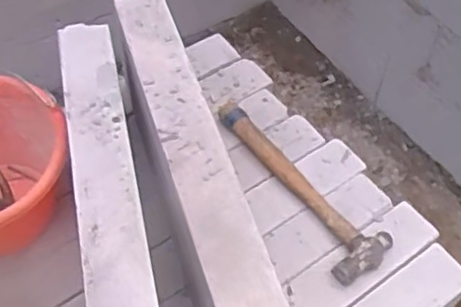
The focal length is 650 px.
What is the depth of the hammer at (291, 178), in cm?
96.8
